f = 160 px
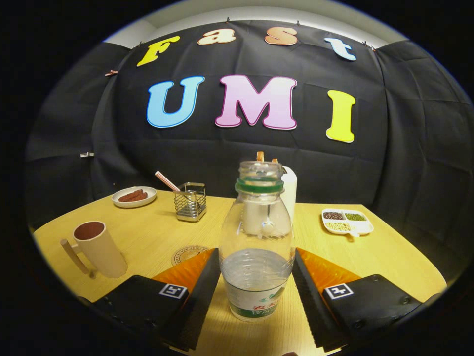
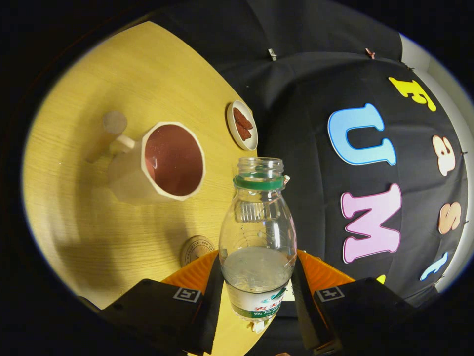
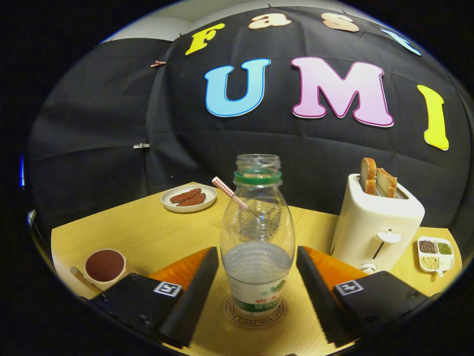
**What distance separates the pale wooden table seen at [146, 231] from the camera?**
36.7 centimetres

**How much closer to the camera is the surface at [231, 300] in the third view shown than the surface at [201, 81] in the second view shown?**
24.3 centimetres

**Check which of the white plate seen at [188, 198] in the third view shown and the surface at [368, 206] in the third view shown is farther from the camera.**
the white plate seen at [188, 198] in the third view shown

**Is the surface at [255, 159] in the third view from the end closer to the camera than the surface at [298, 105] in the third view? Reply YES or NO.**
NO

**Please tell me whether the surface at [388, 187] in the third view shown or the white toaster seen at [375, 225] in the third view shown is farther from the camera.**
the surface at [388, 187] in the third view shown

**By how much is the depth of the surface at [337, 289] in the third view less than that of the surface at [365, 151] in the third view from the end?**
53.1 centimetres

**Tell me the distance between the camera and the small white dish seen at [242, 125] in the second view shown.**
54.5 centimetres

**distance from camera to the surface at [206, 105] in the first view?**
65.7 centimetres

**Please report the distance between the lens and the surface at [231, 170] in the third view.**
68.8 centimetres

